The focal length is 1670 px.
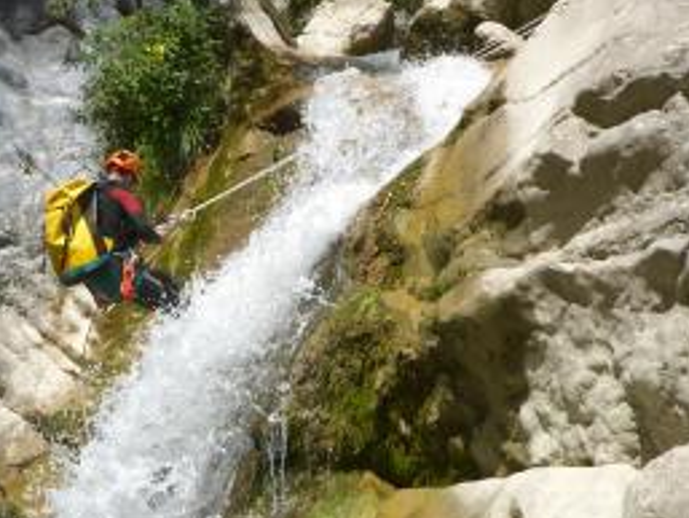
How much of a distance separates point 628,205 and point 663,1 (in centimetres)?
142

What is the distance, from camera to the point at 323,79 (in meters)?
15.1

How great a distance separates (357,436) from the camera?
1000 centimetres

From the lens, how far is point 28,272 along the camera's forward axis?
44.5 ft

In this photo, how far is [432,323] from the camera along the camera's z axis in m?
9.77

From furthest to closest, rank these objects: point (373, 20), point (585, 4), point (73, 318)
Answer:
1. point (373, 20)
2. point (73, 318)
3. point (585, 4)

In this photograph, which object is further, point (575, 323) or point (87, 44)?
point (87, 44)

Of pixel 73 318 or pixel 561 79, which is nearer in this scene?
pixel 561 79

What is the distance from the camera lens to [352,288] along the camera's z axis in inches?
429

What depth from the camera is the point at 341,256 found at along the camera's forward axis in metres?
11.3

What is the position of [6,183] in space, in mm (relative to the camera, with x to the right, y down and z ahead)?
(-2928, -654, 14275)

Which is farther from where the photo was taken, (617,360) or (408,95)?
(408,95)

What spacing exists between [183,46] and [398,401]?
20.8 feet

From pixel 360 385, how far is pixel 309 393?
17.0 inches

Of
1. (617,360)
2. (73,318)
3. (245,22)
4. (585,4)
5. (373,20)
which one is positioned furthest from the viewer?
(373,20)

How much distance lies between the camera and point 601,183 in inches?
363

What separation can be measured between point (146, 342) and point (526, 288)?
4126 millimetres

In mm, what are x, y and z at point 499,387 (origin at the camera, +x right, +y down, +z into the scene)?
(857, 716, 9364)

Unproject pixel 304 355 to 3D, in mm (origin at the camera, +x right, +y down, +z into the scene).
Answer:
(-258, 614, 10617)

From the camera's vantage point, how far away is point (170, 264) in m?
13.5

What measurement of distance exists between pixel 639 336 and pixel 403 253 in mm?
2253

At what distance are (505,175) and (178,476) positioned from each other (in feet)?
10.0

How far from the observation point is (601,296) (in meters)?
8.91
